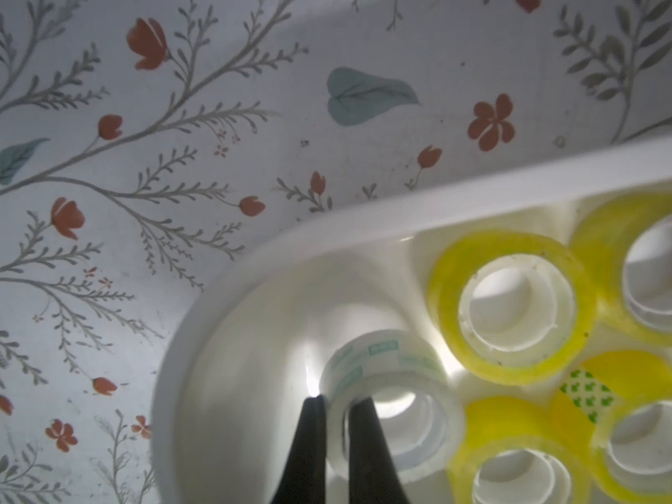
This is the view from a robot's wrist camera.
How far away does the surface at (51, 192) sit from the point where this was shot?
Approx. 12 cm.
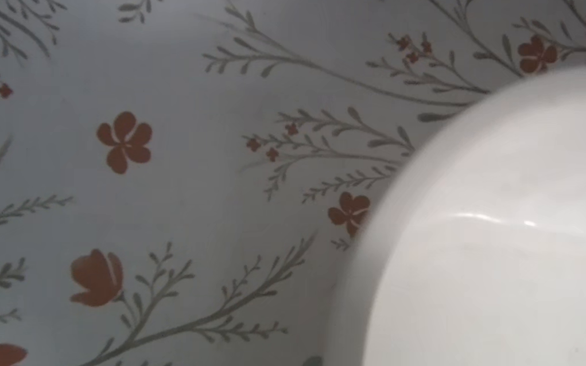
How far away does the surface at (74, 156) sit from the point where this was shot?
Approx. 12 cm.
